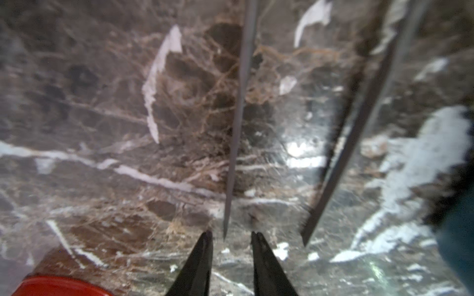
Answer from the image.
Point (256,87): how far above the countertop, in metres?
0.000

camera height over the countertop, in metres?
0.063

